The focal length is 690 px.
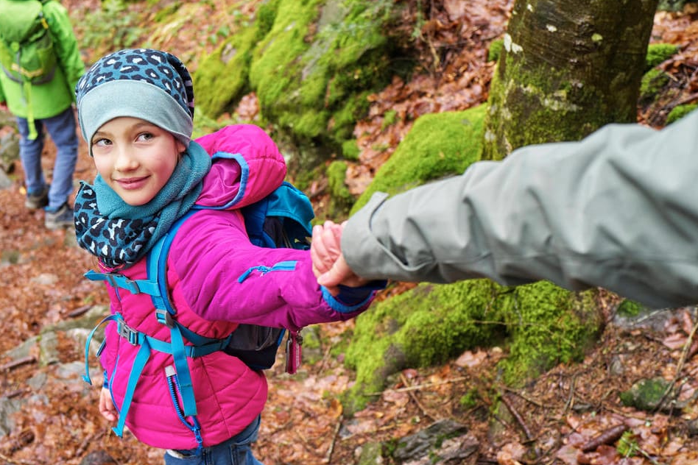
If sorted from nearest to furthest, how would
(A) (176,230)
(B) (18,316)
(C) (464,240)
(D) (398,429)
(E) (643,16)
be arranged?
(C) (464,240), (A) (176,230), (E) (643,16), (D) (398,429), (B) (18,316)

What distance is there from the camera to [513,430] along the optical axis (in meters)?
3.74

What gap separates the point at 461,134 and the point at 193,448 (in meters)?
2.86

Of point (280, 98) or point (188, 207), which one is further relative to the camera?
point (280, 98)

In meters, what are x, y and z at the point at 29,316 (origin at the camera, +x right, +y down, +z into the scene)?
(-2.79, 0.73, 5.82)

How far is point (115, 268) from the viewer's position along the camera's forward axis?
2386mm

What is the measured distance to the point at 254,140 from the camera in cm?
250

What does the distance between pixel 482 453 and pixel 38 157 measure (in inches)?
206

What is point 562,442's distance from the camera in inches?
141

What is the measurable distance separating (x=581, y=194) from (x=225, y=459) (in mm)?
1929

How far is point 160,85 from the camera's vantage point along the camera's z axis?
249cm

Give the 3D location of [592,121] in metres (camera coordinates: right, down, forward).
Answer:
(1.18, -0.55, 3.55)

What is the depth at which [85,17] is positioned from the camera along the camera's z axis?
10.4 m

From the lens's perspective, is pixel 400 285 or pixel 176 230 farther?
pixel 400 285

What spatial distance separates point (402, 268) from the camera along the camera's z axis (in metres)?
1.73

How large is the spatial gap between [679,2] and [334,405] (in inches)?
145

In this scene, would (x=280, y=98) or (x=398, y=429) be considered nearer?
(x=398, y=429)

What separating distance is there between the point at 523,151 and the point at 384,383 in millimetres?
2965

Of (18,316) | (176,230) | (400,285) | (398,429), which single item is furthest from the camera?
(18,316)

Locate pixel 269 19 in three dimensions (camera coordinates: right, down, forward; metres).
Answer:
(-0.88, -2.35, 7.52)

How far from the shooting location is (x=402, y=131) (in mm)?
5607

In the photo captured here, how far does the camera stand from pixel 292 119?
6.24 m

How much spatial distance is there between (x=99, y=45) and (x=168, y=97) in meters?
8.20
